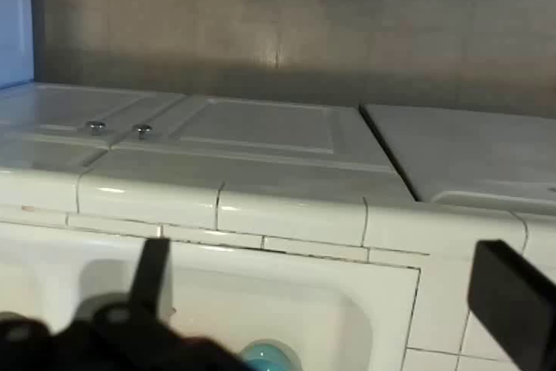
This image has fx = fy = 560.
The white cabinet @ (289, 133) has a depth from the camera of 91.2 cm.
